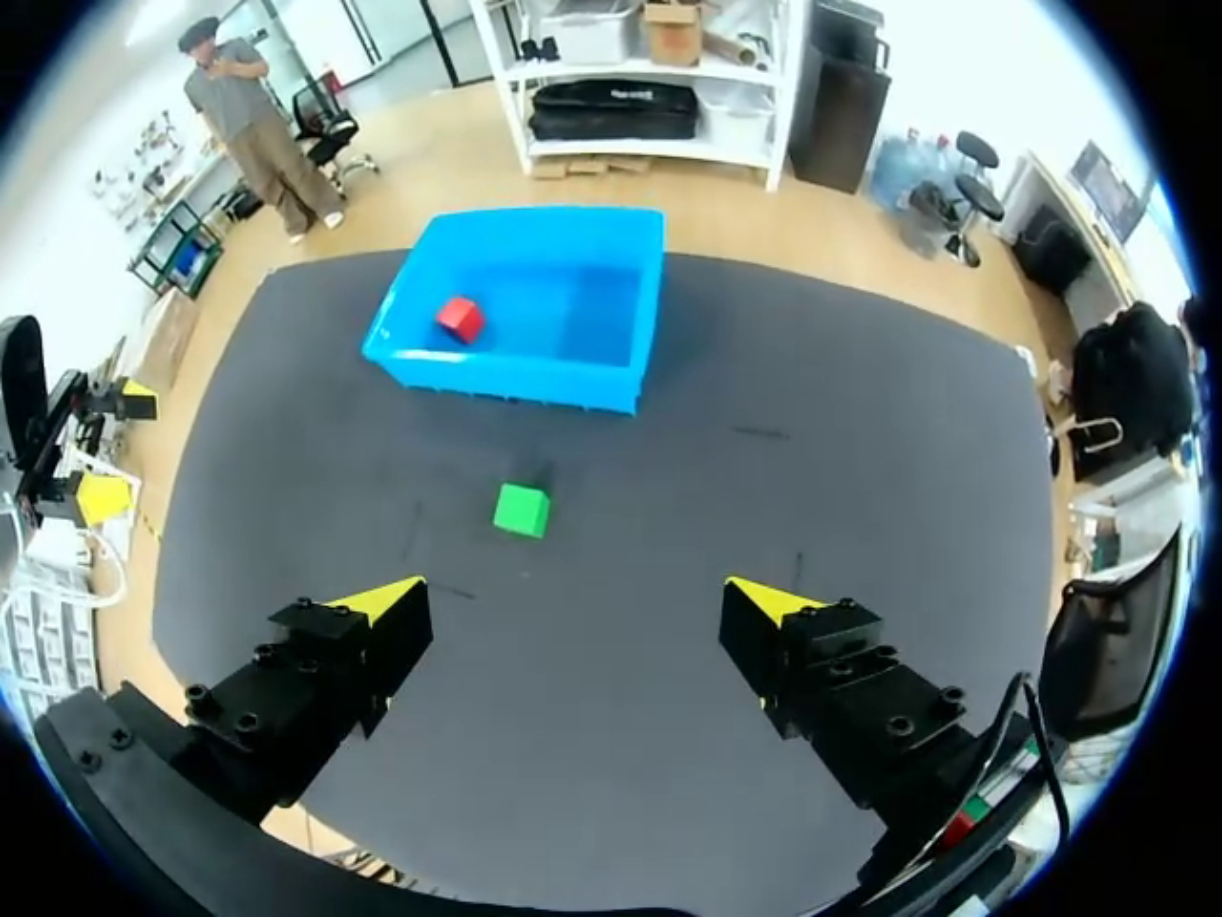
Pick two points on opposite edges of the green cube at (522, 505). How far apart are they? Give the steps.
Actual size ≈ 3.3 cm
Endpoints: (517, 533), (526, 486)
Apparent size = sqrt((526 - 517)^2 + (533 - 486)^2) = 48 px
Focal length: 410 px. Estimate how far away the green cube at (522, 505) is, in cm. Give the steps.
Distance = focal length * actual size / apparent size = 410 * 3.3 / 48 = 28.2 cm
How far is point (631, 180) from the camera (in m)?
1.434
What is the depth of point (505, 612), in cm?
27.7
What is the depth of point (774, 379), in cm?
31.0
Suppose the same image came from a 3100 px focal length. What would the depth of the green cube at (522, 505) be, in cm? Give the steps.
Distance = focal length * actual size / apparent size = 3100 * 3.3 / 48 = 213.1 cm
